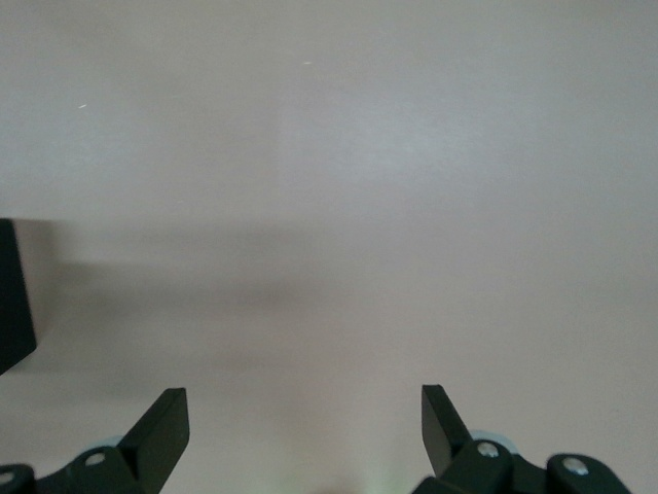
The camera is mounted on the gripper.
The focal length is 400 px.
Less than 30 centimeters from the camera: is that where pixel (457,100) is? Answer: no
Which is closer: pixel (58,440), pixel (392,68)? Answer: pixel (392,68)
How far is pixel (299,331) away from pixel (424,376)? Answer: about 22 centimeters
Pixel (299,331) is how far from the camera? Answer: about 65 centimeters
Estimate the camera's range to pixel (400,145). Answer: about 60 centimeters
